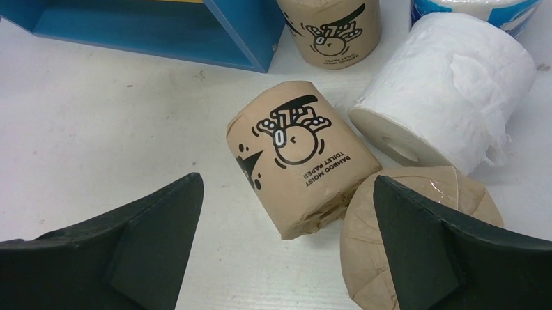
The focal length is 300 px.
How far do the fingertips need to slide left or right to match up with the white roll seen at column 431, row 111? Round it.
It comes to 0.10 m right.
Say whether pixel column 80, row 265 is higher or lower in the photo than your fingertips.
Pixel column 80, row 265 is lower in the photo.
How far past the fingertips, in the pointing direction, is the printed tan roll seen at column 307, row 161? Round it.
The printed tan roll seen at column 307, row 161 is 0.06 m ahead.
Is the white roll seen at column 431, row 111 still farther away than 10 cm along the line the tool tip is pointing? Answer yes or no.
No
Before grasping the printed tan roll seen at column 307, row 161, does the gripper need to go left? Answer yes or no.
No
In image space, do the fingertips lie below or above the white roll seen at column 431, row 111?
In the picture, the fingertips are below the white roll seen at column 431, row 111.
